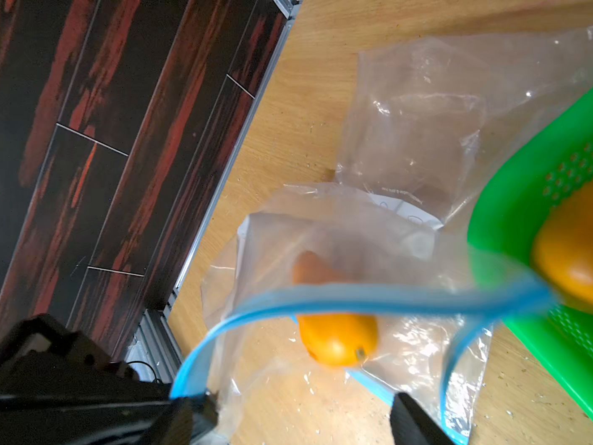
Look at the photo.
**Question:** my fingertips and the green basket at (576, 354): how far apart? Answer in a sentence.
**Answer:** Measured from the fingertips, the green basket at (576, 354) is 16.7 cm away.

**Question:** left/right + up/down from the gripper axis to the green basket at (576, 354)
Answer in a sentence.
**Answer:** Aligning the claw with the green basket at (576, 354) in the end effector's frame takes 15.7 cm to the right and 2.6 cm down.

